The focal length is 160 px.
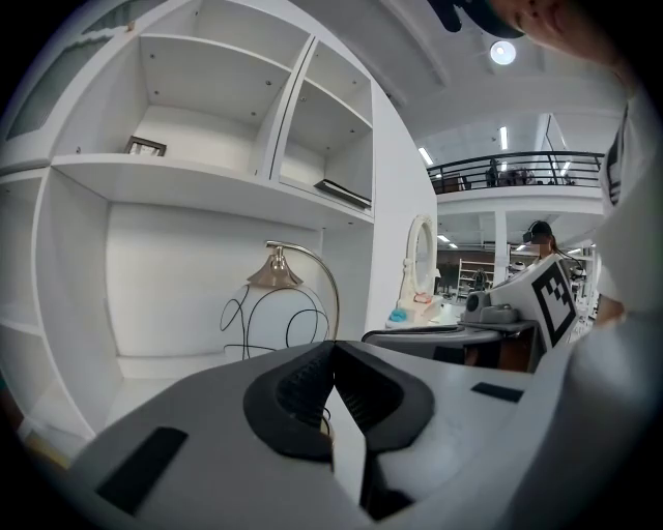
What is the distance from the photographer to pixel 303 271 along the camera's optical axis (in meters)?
0.576

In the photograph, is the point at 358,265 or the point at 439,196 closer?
the point at 358,265

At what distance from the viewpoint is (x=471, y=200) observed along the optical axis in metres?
2.744

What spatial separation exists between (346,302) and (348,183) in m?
0.390

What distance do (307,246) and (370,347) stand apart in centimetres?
51.5

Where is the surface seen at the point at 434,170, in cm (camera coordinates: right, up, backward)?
(286.7, 266.3, -355.8)

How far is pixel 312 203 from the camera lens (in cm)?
30.4

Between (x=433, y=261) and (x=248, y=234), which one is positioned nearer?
(x=248, y=234)

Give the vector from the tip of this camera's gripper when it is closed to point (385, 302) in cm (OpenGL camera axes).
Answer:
(34.6, -20.4, -88.7)

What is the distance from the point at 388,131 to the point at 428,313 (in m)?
1.459

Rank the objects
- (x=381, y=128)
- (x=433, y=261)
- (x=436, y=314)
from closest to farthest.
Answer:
1. (x=381, y=128)
2. (x=436, y=314)
3. (x=433, y=261)

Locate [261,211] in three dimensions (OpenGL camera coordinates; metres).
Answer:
(-0.188, 0.139, -0.380)

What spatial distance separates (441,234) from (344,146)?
5245 millimetres

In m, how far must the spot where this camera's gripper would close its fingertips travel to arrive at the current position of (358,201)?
0.323

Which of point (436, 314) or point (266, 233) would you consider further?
point (436, 314)

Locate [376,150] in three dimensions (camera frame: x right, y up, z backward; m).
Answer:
(0.137, 0.357, -0.416)

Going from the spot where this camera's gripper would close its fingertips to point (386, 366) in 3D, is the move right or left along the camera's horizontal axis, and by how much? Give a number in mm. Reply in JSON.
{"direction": "right", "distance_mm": 20}

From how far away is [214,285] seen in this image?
387 mm

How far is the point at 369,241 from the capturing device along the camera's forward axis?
0.432 meters

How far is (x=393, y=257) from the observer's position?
101.8 centimetres

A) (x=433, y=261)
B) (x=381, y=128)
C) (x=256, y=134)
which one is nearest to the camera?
(x=256, y=134)

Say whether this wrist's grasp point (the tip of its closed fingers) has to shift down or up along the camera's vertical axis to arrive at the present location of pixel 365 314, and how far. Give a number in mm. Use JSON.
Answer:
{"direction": "down", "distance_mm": 89}

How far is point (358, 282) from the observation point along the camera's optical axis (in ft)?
1.490

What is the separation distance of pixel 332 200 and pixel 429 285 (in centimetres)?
160.9

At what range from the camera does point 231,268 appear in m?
0.418

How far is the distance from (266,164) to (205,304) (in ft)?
1.337

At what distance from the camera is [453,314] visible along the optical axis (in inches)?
46.28
